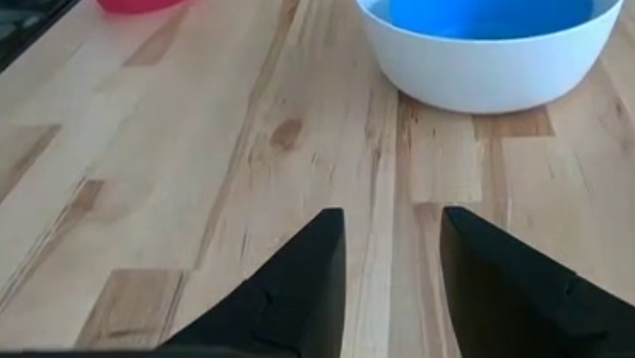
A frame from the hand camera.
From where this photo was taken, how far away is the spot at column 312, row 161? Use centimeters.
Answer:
Approximately 31.5 cm.
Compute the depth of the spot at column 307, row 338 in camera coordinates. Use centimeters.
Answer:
Approximately 6.2 cm.
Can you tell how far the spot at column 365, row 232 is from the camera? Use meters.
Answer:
Approximately 0.270 m.
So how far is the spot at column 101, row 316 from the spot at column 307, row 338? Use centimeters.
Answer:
Approximately 21.9 cm.
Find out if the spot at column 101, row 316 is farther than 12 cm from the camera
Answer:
Yes.
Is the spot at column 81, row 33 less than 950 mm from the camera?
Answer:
Yes.
